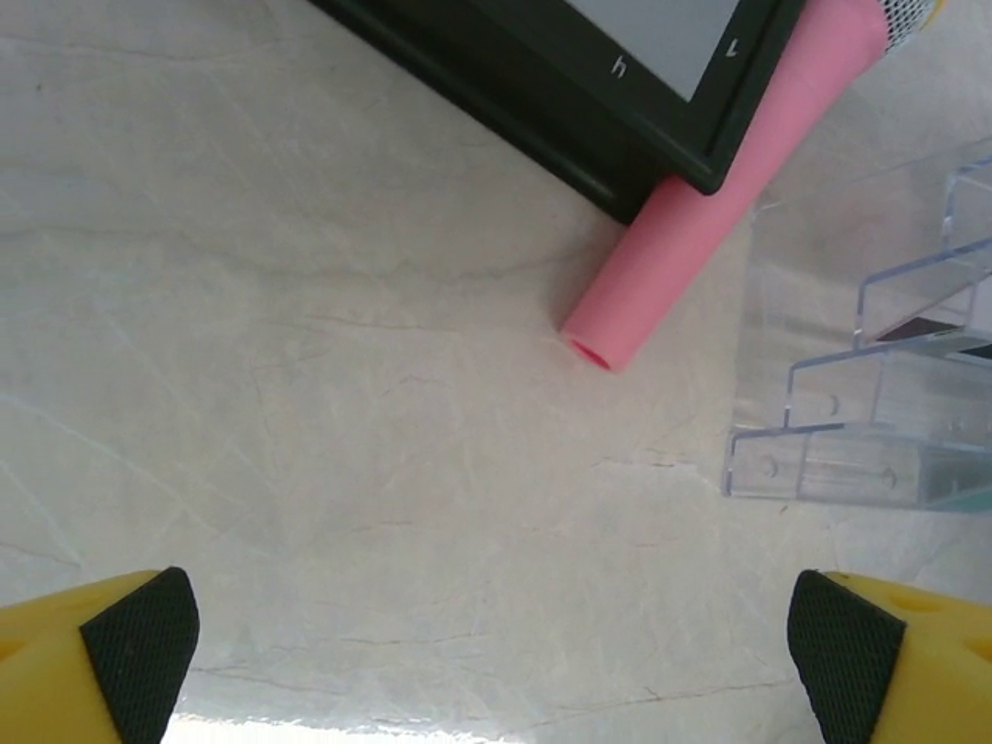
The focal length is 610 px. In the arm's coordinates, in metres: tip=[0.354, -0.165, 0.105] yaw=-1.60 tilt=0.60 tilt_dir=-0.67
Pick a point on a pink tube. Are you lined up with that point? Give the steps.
Pink tube: pixel (839, 39)
Going straight down, the gripper lands at: (375, 503)
Error right in the image ≈ 0.125 m
Error up in the image ≈ 0.134 m
Image right, in the arm's axes = (cos(yaw), sin(yaw)) = (cos(-1.60), sin(-1.60)) = (-0.029, -1.000)
Image up, in the arm's axes = (-sin(yaw), cos(yaw)) = (1.000, -0.029)
Move = error right * image right + error up * image up = 0.125 * (-0.029, -1.000) + 0.134 * (1.000, -0.029) = (0.130, -0.129) m
Target = tip + move = (0.354, -0.165) + (0.130, -0.129) = (0.484, -0.294) m
Length of the move = sqrt(0.130^2 + (-0.129)^2) = 0.183 m
Lined up (within 0.02 m)? 0.183 >= 0.02, so no
